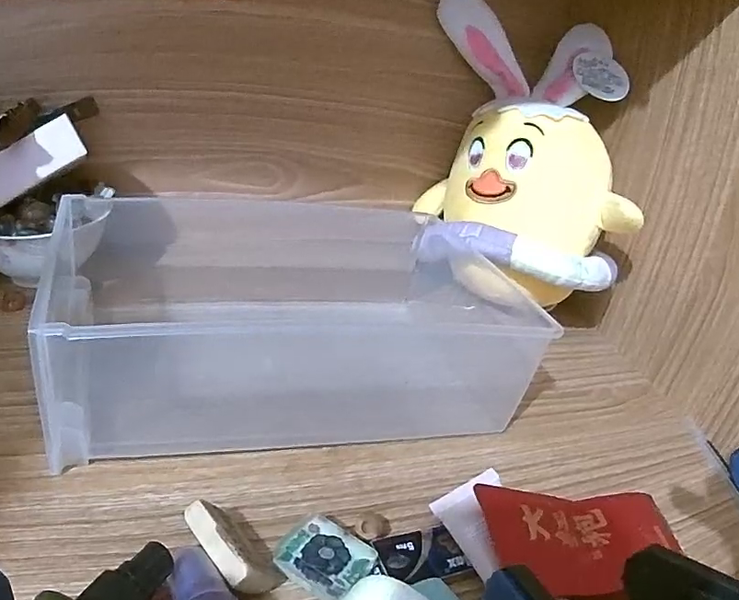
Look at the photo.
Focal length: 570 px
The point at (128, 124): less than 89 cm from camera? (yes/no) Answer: yes
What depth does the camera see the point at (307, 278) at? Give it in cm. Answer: approximately 40.3 cm
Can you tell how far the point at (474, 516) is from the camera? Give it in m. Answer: approximately 0.222 m
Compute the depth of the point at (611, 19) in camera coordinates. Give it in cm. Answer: approximately 45.6 cm
